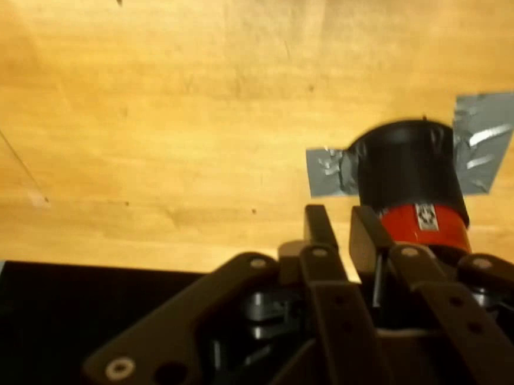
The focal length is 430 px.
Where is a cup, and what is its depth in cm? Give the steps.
Pixel: (412, 173)
Opposite edges: (360, 200), (458, 181)
Apparent span = sqrt((458 - 360)**2 + (200 - 181)**2) = 100 px
Physical span ~ 7.7 cm
Distance = focal length * physical span / apparent span = 430 * 7.7 / 100 = 33.1 cm
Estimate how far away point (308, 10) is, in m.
0.270
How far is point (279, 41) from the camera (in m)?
0.289
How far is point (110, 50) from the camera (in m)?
0.303
